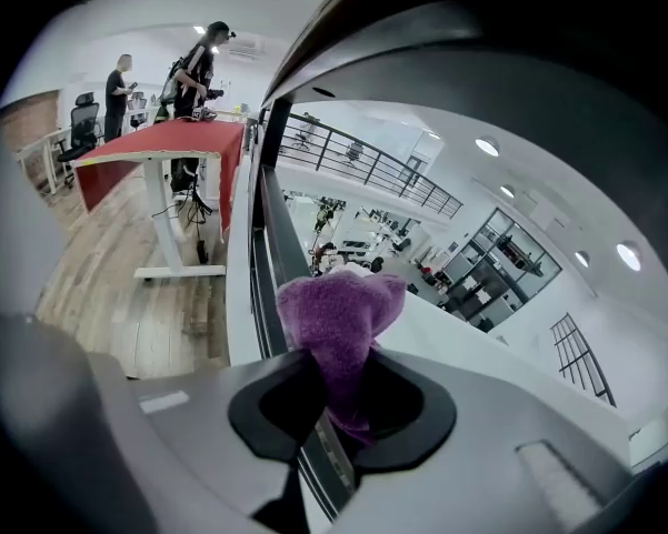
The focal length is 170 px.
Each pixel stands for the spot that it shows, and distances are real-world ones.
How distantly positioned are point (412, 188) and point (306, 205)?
4.098 metres

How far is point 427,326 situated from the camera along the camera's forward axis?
144.4 cm

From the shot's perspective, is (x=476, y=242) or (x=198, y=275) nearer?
(x=198, y=275)

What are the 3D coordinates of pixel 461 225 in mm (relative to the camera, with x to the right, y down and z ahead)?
(5061, -1646, 5467)

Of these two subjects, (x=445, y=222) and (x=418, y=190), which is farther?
(x=445, y=222)

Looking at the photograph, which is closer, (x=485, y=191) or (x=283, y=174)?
(x=283, y=174)

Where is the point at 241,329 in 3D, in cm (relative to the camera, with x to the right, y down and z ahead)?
(-41.2, 27.5, 67.6)

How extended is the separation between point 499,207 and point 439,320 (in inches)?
250.09

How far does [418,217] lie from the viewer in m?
4.739

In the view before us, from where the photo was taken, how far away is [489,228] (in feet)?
15.475

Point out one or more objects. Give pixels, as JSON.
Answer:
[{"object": "purple cloth", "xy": [341, 309]}]

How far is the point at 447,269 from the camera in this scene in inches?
248.42

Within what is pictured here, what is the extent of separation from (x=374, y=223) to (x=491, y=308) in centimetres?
558.6

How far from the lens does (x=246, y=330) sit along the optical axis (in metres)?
0.678

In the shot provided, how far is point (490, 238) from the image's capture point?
15.496 feet

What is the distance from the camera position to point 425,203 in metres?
4.770

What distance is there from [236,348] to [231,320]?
133mm

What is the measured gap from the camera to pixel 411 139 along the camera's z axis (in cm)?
412.9
